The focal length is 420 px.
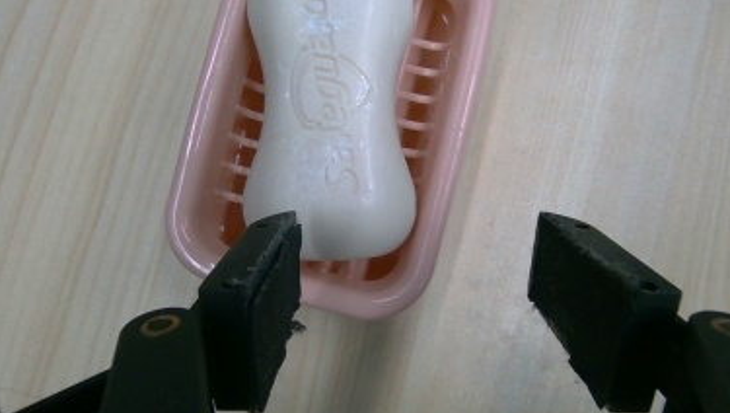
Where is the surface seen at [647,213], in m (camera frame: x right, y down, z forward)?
(0.109, 0.003, 0.159)

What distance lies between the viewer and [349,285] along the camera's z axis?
0.427ft

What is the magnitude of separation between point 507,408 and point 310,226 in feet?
0.348

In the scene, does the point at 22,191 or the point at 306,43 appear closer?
the point at 306,43

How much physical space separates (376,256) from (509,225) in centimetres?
6.4

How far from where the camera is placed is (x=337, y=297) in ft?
0.418

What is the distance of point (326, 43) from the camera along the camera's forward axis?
0.383ft

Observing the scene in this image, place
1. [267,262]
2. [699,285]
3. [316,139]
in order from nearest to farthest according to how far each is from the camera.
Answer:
[267,262] → [316,139] → [699,285]

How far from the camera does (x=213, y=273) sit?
0.073 meters

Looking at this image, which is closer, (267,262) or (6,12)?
(267,262)

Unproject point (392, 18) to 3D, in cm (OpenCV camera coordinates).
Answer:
(0.8, -5.3, 12.0)

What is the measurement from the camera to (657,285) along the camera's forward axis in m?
0.067

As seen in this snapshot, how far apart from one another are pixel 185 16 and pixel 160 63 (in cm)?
2.1

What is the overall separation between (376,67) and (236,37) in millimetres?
50

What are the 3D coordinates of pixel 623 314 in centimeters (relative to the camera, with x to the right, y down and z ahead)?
(4.3, 1.8, 6.8)

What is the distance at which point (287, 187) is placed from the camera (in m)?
0.115

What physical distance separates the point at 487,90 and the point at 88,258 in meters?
0.165

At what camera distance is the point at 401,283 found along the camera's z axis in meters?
0.127

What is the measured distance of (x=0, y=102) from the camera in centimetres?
16.7

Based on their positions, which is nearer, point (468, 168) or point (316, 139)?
point (316, 139)

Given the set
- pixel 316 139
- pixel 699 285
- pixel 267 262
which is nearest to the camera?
pixel 267 262

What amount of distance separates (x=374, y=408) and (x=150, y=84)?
0.150 meters

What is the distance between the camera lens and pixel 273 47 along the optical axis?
0.119 metres
